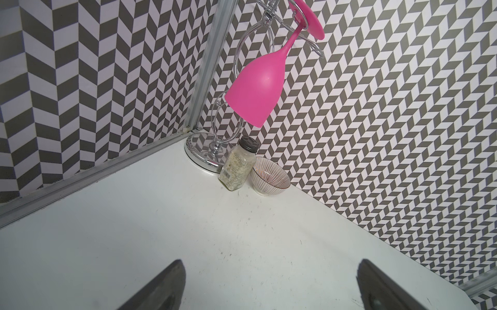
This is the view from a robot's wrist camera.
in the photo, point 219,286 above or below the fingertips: Below.
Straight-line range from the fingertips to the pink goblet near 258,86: 0.245 meters.
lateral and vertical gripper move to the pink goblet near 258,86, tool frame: Left: 0.009 meters and up: 0.076 meters.
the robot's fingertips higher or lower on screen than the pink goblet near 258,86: Lower.
